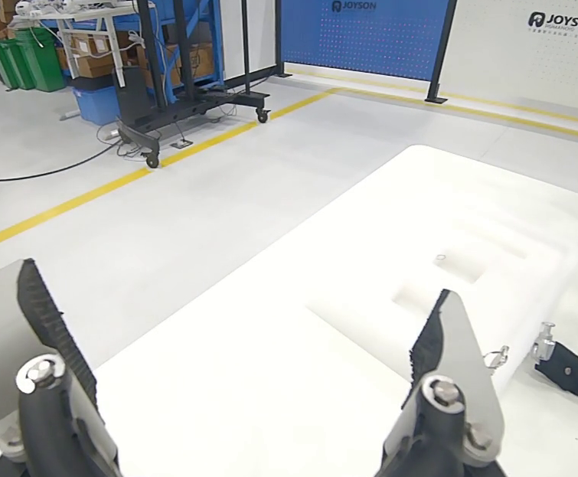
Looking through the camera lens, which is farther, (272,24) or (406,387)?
(272,24)

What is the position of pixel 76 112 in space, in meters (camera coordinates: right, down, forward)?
(-1.757, -1.052, 2.928)

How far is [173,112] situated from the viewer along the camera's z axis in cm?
242.4

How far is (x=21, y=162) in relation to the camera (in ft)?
7.128

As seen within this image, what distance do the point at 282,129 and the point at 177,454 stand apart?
249.7 cm

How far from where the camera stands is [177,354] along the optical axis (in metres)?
0.349

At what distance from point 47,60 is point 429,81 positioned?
3478mm

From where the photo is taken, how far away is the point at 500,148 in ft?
7.871

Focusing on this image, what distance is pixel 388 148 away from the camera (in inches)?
92.39

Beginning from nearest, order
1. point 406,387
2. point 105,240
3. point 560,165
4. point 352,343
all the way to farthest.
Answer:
point 406,387 < point 352,343 < point 105,240 < point 560,165

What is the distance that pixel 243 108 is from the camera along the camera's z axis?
9.788ft

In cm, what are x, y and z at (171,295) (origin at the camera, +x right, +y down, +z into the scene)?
(-41.7, 19.9, 125.7)

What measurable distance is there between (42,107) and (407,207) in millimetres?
3615

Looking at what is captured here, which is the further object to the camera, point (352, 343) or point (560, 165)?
point (560, 165)

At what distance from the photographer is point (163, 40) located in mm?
2719

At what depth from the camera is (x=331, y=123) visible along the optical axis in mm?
2697

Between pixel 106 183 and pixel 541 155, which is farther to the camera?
pixel 541 155

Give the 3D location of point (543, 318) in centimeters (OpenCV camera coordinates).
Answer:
(25.8, 8.1, 38.5)

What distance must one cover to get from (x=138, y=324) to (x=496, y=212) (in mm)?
1021

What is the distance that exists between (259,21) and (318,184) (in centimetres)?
230.9

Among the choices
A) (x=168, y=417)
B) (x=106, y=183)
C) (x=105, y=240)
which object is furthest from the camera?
(x=106, y=183)

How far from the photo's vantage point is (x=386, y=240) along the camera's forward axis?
52.8cm

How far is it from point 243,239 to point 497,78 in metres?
2.480
